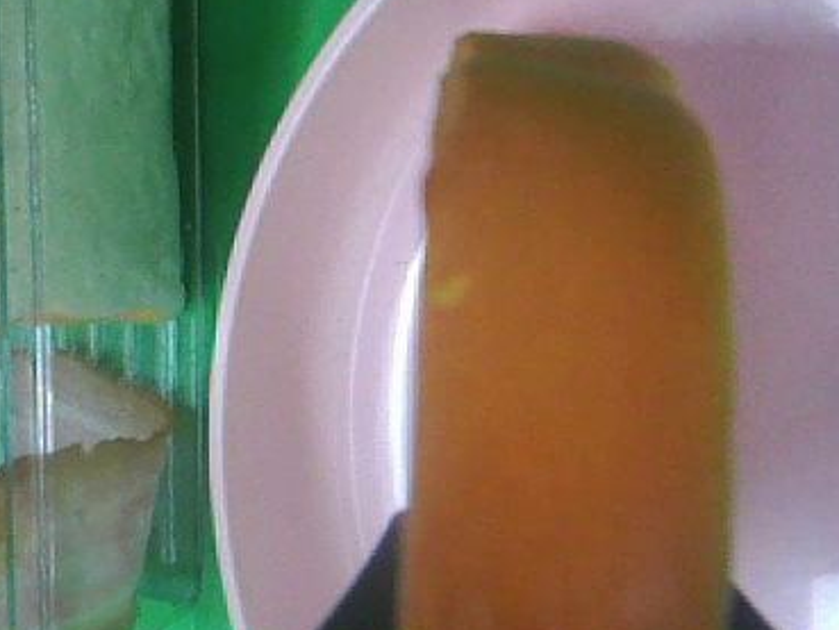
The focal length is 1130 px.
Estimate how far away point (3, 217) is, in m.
0.187
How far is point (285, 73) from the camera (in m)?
0.214
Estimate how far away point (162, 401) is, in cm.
23.5
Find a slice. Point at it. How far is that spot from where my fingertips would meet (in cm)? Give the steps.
Where the fingertips would meet: at (520, 589), depth ≈ 12.0 cm
Slice: at (567, 551), depth ≈ 6.5 cm
Forward = object depth - fingertip depth = 6.5 - 12.0 = -5.5 cm
Right of the fingertips ≈ 0.3 cm
Down from the fingertips ≈ -1.6 cm
Straight-line distance = sqrt(forward^2 + right^2 + down^2) = sqrt((-5.5)^2 + 0.3^2 + (-1.6)^2) = 5.7 cm
